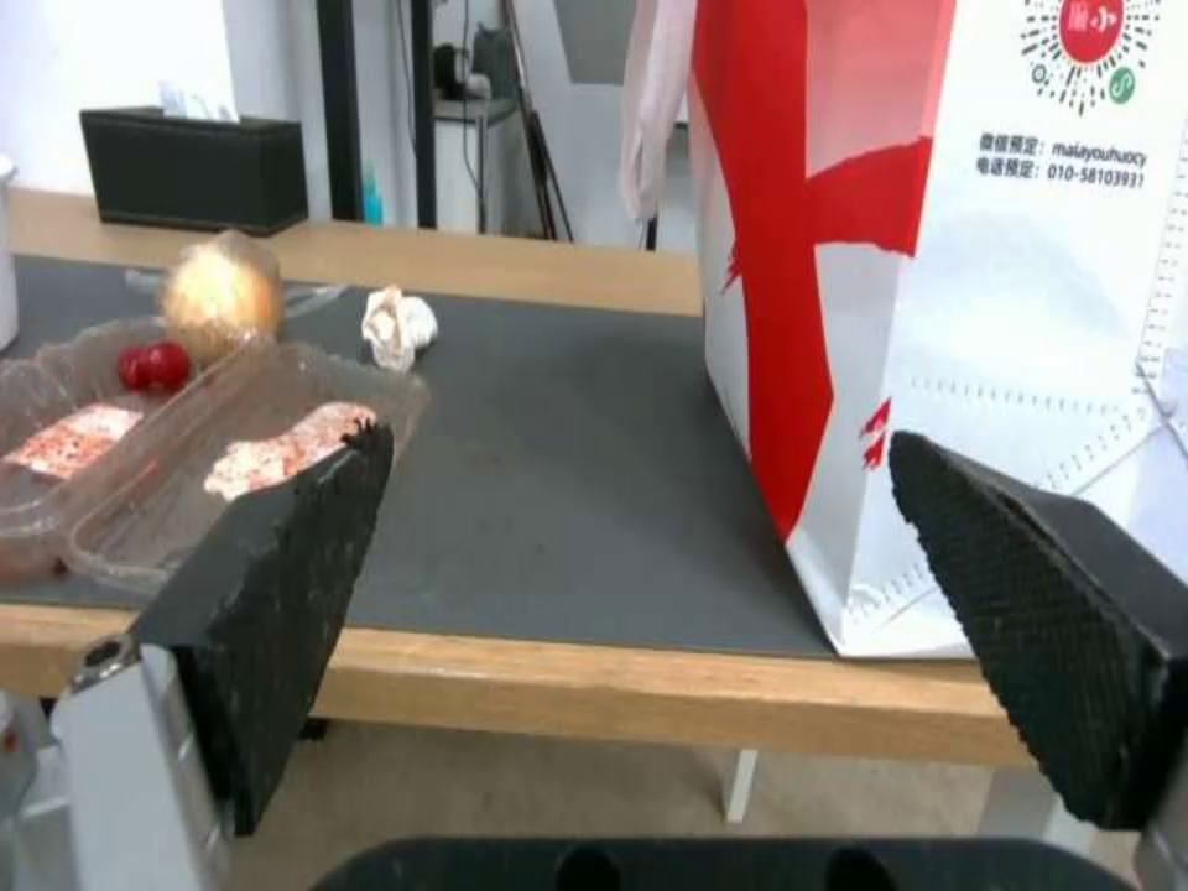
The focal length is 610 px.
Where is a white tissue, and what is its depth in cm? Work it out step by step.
Pixel: (397, 326)
Endpoints: (371, 352), (418, 298)
Span in the image = sqrt((418 - 371)**2 + (352 - 298)**2) = 72 px
Physical span ~ 5.6 cm
Depth = focal length * physical span / span in the image = 610 * 5.6 / 72 = 47.4 cm
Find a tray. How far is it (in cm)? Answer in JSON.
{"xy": [134, 540], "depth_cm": 28.6}
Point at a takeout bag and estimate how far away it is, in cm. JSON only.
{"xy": [942, 183], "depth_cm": 20.7}
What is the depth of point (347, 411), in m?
0.387
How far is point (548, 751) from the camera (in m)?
1.222
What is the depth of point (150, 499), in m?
0.300
